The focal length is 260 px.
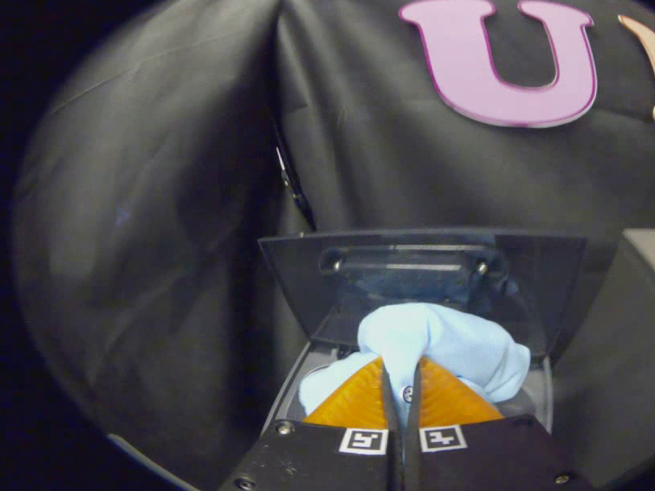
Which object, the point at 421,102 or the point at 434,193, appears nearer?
the point at 421,102

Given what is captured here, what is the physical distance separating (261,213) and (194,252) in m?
0.15

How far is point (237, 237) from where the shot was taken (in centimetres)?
43.4

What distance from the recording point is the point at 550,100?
0.712 ft

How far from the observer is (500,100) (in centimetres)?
26.5

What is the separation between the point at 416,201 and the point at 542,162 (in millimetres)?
233

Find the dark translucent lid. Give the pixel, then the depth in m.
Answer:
(302, 274), 0.308 m

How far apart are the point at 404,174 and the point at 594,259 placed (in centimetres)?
41.0

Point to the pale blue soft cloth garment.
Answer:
[439, 342]

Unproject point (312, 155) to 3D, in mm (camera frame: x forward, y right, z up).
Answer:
(449, -35, 181)

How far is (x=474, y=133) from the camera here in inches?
12.67

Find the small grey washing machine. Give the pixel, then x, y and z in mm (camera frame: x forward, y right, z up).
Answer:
[290,390], at (328, -70, -236)

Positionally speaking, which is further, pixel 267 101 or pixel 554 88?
pixel 267 101

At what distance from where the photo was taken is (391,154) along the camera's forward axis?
0.41 m

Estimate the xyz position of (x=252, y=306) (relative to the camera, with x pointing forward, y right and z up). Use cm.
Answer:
(46.5, -14.4, -12.4)

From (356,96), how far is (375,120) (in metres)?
0.06

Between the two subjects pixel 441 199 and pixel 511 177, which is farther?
pixel 441 199

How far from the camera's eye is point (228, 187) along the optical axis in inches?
15.80

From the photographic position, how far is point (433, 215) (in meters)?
0.44

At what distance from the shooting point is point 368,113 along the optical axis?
38.4cm
